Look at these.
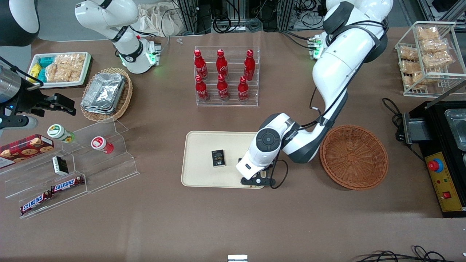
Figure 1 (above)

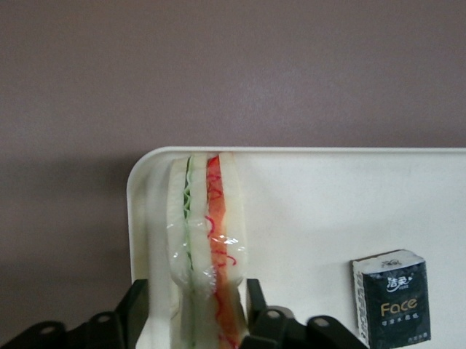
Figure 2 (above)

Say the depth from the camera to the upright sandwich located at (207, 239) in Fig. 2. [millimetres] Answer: 160
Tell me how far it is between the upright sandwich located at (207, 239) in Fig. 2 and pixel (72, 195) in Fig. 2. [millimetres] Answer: 128
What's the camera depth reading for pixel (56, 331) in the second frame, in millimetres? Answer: 100
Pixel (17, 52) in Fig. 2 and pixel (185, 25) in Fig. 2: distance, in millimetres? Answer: 123
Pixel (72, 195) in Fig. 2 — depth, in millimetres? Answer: 220
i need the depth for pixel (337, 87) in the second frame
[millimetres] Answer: 234
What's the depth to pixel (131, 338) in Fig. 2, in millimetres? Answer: 122
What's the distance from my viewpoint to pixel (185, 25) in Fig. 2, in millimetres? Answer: 214
